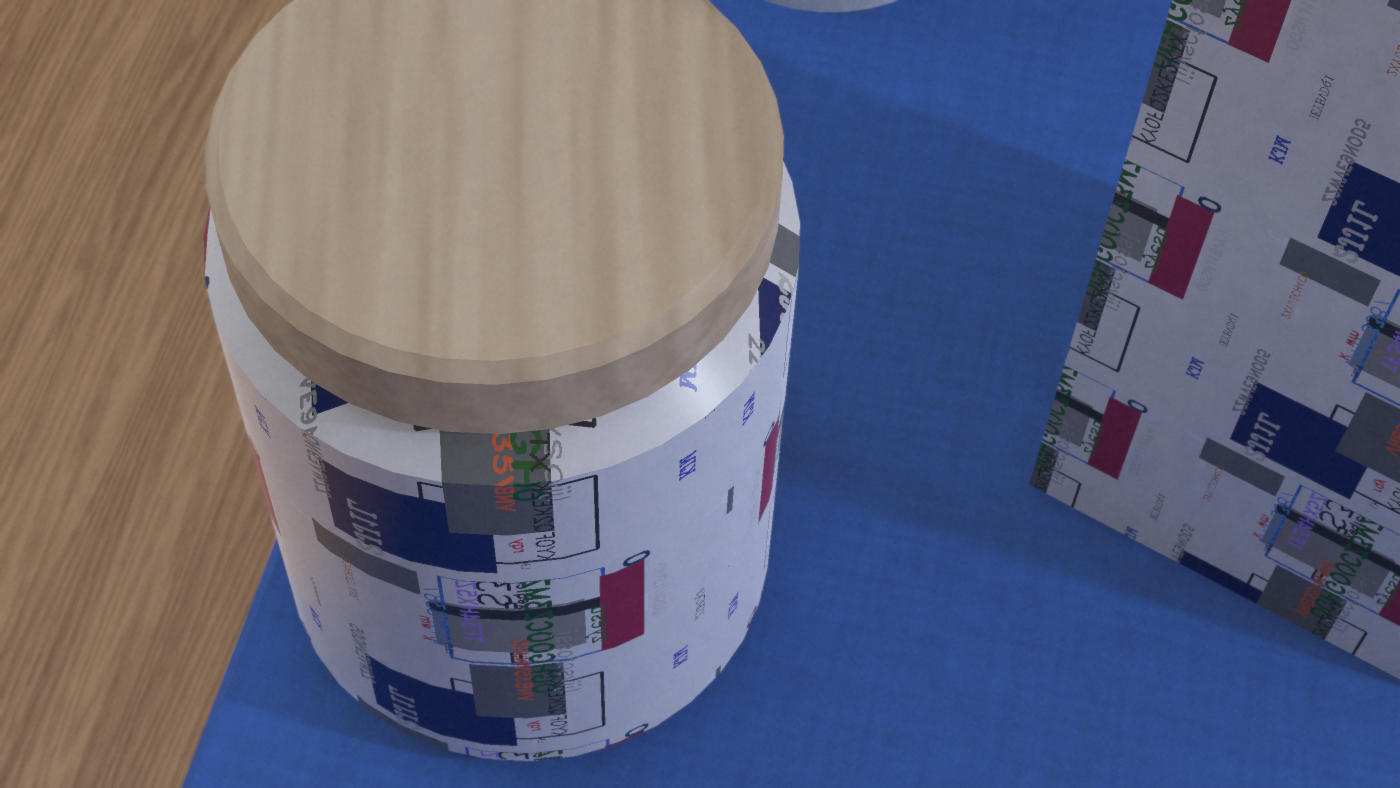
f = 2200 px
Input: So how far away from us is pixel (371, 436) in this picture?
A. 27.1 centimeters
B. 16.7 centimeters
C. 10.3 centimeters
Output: A. 27.1 centimeters
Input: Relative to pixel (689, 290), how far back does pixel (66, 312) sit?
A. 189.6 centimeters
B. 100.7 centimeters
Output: B. 100.7 centimeters
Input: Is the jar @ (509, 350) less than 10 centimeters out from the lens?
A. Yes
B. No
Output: B. No
